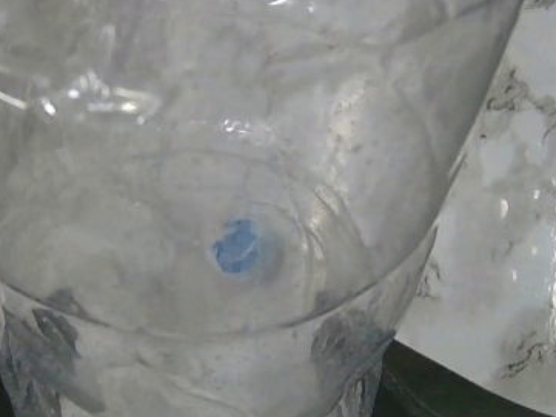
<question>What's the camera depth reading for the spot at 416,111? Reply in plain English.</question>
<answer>Estimated at 30.1 cm.</answer>
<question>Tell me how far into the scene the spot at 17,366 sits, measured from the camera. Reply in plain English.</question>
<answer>Close to 10.2 cm.</answer>
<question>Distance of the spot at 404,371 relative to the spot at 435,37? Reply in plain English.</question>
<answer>The distance is about 25.4 cm.</answer>
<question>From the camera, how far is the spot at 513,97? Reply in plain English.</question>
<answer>Depth: 28.7 cm.</answer>
